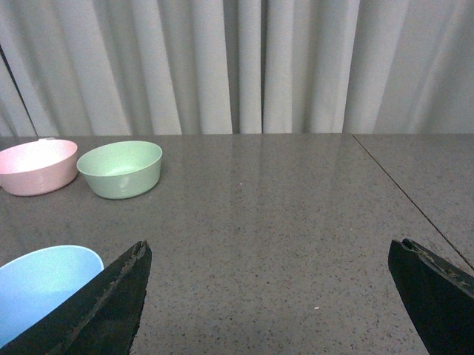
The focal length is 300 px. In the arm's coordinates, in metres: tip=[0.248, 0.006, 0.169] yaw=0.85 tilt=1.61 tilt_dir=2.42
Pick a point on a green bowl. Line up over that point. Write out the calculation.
Green bowl: at (122, 168)
Where the gripper would land: below the image
Gap right in the image ≈ -0.205 m
Gap up in the image ≈ 0.362 m
Image right, in the arm's axes = (cos(yaw), sin(yaw)) = (cos(0.85), sin(0.85)) = (0.660, 0.751)
Image up, in the arm's axes = (-sin(yaw), cos(yaw)) = (-0.751, 0.660)
Move = gap right × image right + gap up × image up = -0.205 × (0.660, 0.751) + 0.362 × (-0.751, 0.660) = (-0.407, 0.085) m
Goal = tip + move = (0.248, 0.006) + (-0.407, 0.085) = (-0.159, 0.091) m
Length of the move = √((-0.407)² + 0.085²) = 0.416 m
Lined up already (within 0.02 m)? 0.416 ≥ 0.02, so no
